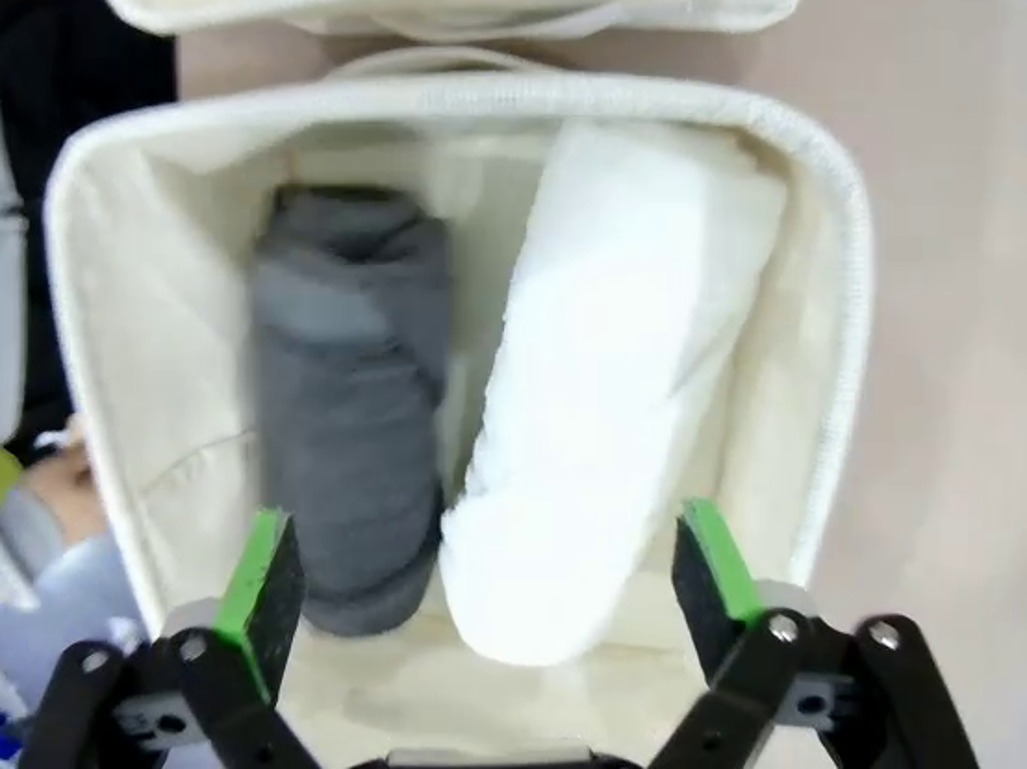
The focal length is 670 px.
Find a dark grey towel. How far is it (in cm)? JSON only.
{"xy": [353, 264], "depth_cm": 22.9}
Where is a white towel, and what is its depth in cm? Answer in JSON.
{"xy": [653, 226], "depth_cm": 18.5}
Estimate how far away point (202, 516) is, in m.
0.254
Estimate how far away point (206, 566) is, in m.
0.257
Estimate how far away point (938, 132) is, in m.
0.215
